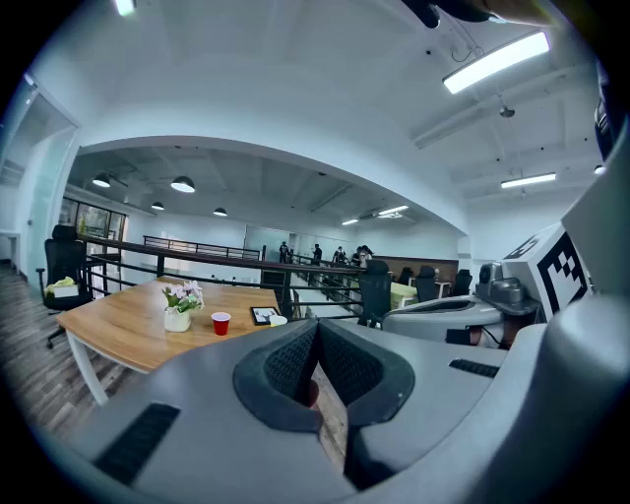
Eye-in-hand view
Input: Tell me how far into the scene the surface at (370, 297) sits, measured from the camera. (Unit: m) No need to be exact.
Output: 1.54 m
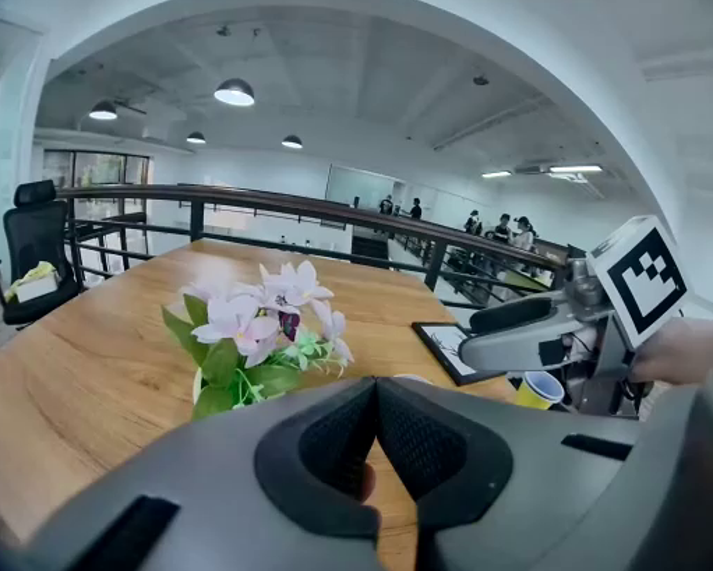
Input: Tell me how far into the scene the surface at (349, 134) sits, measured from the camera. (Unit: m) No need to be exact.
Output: 4.82 m
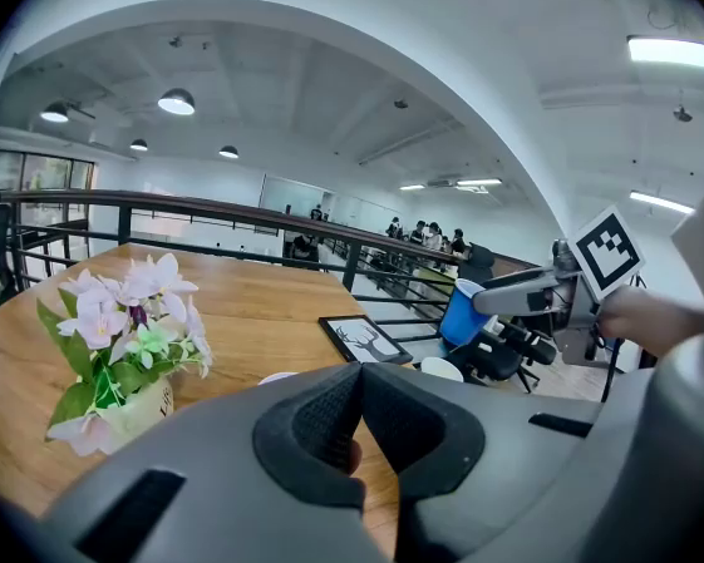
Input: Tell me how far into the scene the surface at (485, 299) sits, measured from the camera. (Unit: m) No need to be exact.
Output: 0.18 m
